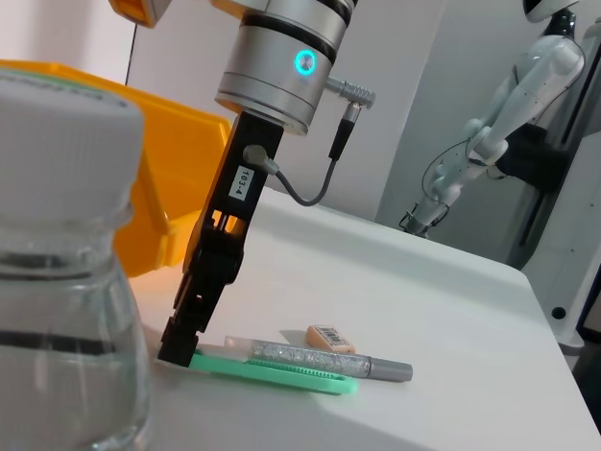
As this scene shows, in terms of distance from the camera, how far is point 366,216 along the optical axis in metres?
0.86

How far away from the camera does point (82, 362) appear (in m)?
0.10

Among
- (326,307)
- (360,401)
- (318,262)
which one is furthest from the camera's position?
(318,262)

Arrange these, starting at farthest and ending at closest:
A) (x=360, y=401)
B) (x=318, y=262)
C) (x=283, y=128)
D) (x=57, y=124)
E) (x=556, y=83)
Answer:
(x=556, y=83)
(x=318, y=262)
(x=360, y=401)
(x=283, y=128)
(x=57, y=124)

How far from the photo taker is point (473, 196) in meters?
2.21

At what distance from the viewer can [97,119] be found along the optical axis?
8.7cm

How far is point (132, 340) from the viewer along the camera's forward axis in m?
0.11

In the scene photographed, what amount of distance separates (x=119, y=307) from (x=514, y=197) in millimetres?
2220

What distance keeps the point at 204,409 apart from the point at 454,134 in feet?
6.91

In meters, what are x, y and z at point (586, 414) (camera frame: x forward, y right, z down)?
(0.436, 0.211, 0.140)

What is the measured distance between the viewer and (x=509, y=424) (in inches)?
15.44

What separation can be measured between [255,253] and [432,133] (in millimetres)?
1855

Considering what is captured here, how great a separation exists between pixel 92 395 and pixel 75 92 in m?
0.05

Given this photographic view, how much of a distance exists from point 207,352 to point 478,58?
208.9 centimetres

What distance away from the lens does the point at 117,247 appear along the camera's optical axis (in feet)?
1.35

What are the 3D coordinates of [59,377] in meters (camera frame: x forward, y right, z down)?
(0.098, -0.040, 0.025)

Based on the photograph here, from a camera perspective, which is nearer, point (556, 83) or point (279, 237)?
point (279, 237)

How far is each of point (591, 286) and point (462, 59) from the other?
3.049 ft

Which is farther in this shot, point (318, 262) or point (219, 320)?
point (318, 262)

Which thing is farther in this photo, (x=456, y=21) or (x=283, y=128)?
(x=456, y=21)

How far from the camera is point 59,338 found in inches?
3.83

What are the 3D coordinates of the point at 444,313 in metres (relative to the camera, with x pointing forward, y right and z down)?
(0.547, 0.134, 0.082)

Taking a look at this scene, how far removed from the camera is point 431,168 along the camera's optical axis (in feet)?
6.72
